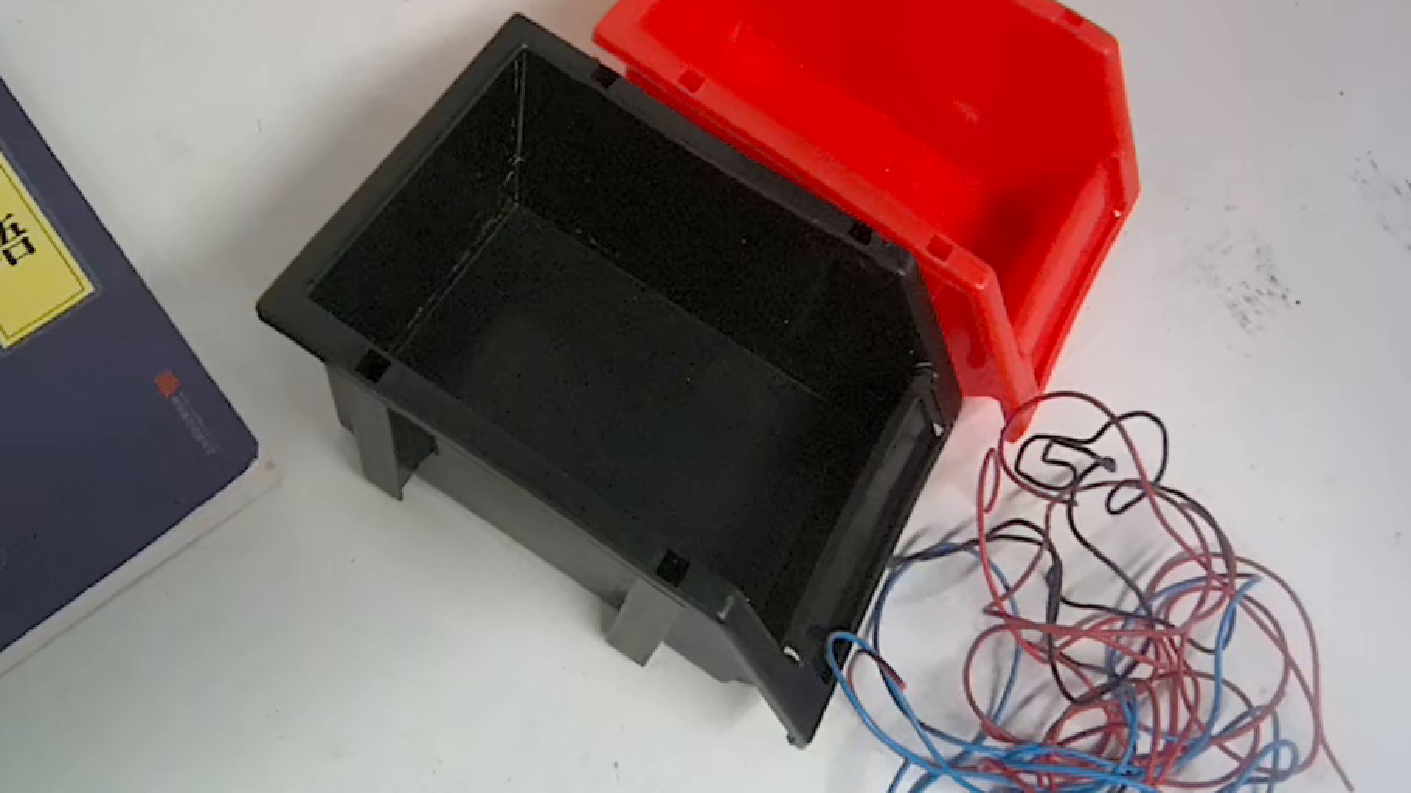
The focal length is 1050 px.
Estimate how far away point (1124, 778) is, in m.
0.321
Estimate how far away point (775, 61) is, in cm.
42.8
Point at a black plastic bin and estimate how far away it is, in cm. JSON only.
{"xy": [615, 335], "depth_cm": 36.1}
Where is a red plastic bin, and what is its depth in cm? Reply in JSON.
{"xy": [842, 44], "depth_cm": 41.1}
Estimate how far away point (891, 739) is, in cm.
32.3
